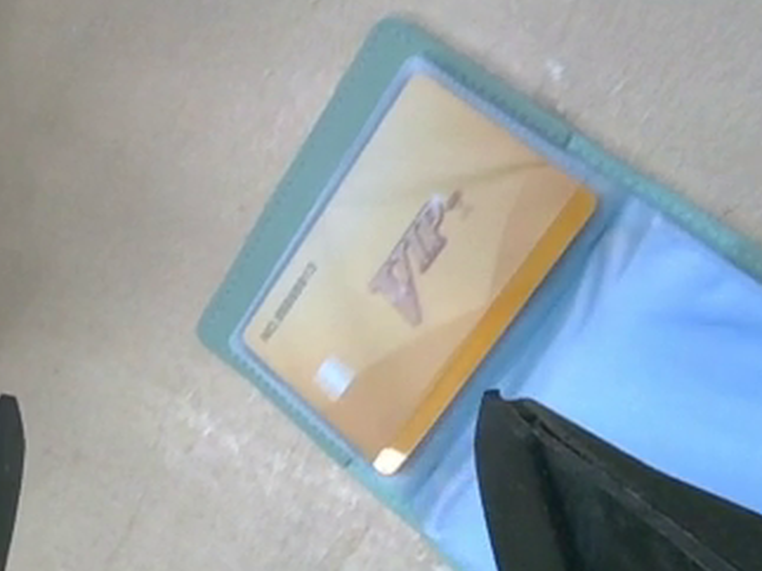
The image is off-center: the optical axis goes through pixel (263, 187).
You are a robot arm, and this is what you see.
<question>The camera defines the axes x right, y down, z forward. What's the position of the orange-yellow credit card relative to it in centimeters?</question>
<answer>[4.5, 0.8, 24.8]</answer>
